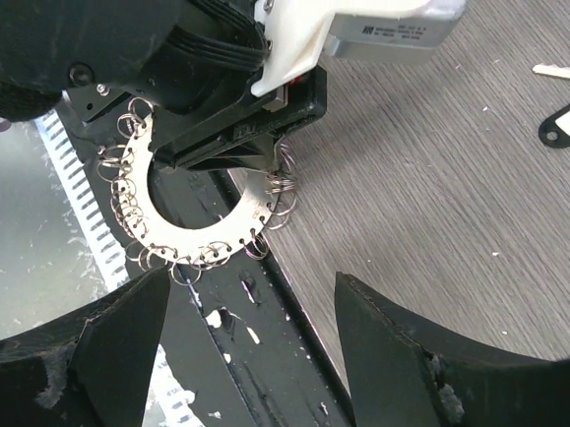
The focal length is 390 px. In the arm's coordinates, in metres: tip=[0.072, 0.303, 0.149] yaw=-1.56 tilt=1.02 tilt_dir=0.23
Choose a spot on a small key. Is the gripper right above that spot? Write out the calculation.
Small key: at (551, 71)
Where the gripper would land: (313, 281)
Gap right in the image: about 0.152 m
Gap up in the image: about 0.132 m
Image right, in the arm's axes = (cos(yaw), sin(yaw)) = (cos(-1.56), sin(-1.56)) = (0.011, -1.000)
Image up, in the arm's axes = (-sin(yaw), cos(yaw)) = (1.000, 0.011)
Move = gap right * image right + gap up * image up = 0.152 * (0.011, -1.000) + 0.132 * (1.000, 0.011) = (0.134, -0.151) m
Target = tip + move = (0.072, 0.303) + (0.134, -0.151) = (0.206, 0.152) m
Length of the move = sqrt(0.134^2 + (-0.151)^2) = 0.202 m
Lined up (within 0.02 m)? 0.202 >= 0.02, so no
